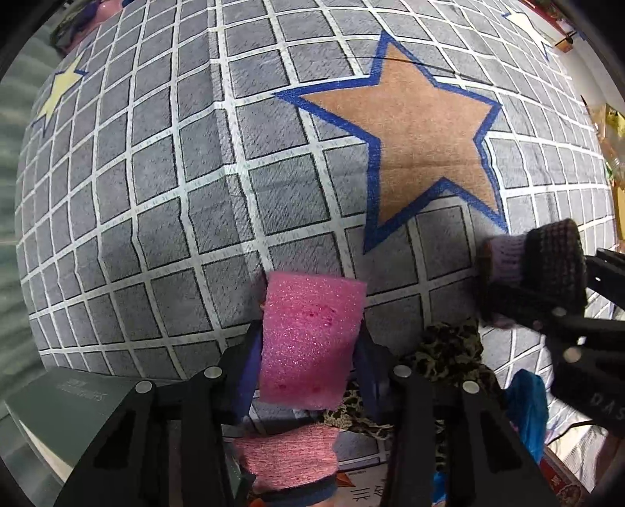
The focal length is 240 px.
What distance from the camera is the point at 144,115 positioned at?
0.11 m

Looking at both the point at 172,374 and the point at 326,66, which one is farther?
the point at 172,374

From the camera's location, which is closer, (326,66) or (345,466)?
(326,66)

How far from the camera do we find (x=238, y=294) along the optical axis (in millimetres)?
121

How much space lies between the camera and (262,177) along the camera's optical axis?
114 mm

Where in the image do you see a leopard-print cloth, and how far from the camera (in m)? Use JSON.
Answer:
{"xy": [449, 359], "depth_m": 0.103}

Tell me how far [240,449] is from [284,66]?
0.23 metres

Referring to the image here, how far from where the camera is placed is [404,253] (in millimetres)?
118

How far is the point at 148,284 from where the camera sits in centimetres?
12.2

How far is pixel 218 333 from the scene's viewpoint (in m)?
0.12

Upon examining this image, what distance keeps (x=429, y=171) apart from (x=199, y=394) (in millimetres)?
147

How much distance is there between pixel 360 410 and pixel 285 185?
130 millimetres

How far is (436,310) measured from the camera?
12.1 centimetres

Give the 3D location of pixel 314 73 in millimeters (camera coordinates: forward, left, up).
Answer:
(106, -4, 112)

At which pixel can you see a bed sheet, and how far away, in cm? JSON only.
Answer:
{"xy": [164, 187], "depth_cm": 11.5}

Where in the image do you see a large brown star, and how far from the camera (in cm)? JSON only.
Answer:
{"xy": [414, 132], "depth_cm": 11.0}

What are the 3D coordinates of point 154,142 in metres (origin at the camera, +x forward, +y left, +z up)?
(0.112, 0.095, 0.077)

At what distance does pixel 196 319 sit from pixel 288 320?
60 mm

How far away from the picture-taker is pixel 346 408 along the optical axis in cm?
12.0
